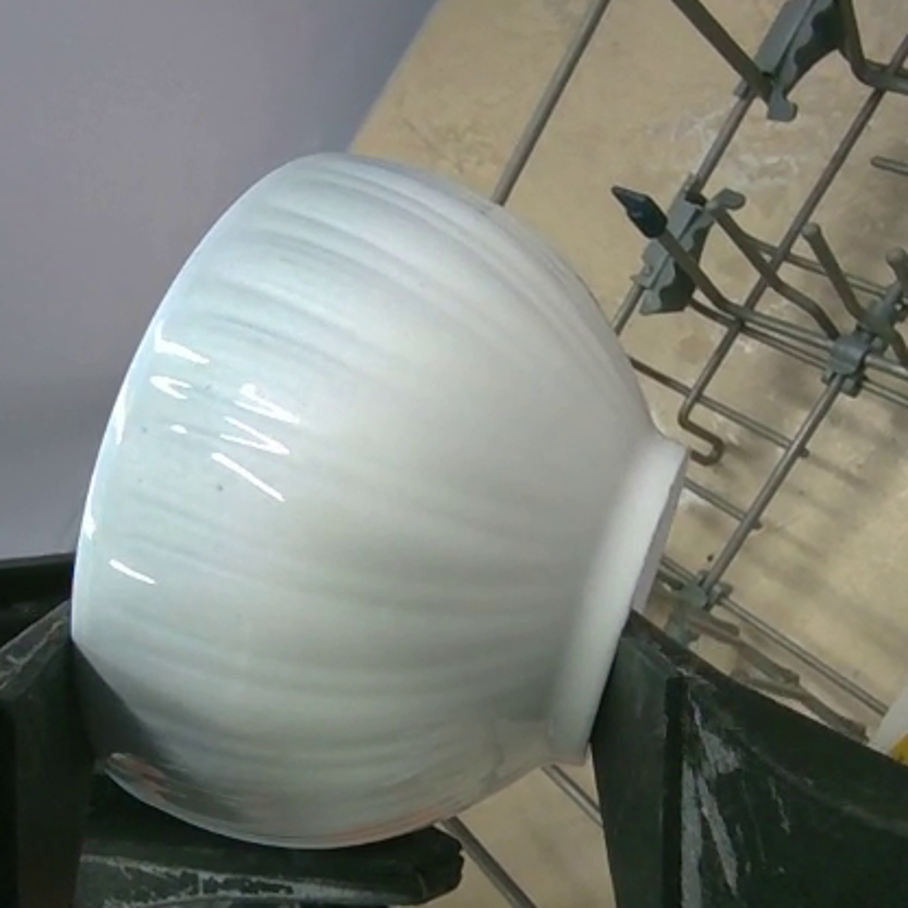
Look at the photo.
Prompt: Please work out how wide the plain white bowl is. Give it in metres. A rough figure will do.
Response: around 0.07 m

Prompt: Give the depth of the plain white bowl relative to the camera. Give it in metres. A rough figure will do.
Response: around 0.11 m

